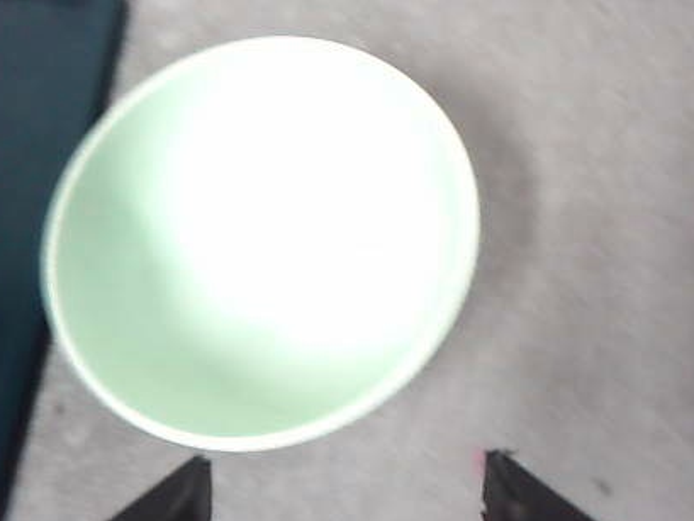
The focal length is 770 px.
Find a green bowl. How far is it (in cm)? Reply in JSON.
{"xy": [263, 224], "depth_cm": 30.2}
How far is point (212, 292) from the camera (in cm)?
29.7
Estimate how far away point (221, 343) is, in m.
0.289
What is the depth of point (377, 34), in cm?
31.7
